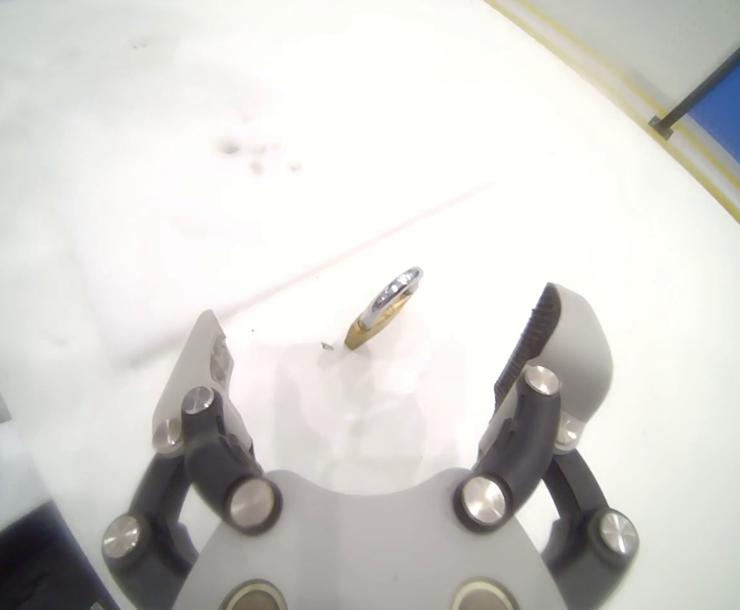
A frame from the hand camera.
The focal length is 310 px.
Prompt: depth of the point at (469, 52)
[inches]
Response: 12.5

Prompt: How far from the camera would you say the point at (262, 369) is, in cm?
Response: 17.0

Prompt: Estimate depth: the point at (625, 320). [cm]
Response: 22.8

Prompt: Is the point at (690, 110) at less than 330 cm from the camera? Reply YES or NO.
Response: YES.

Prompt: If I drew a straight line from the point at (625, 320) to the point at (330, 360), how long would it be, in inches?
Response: 9.0

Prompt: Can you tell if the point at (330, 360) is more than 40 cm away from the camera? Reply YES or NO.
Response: NO.

